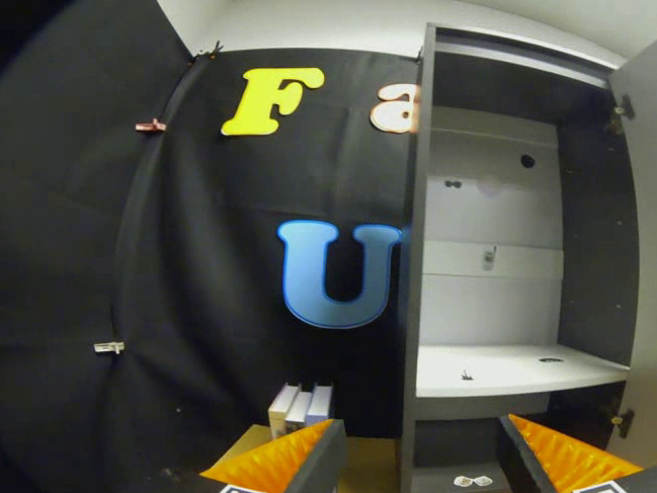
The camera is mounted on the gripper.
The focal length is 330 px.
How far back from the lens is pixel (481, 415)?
54.5 cm
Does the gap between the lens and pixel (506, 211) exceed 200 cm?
no
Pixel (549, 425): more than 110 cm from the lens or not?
no
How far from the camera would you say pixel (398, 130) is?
92.2 cm
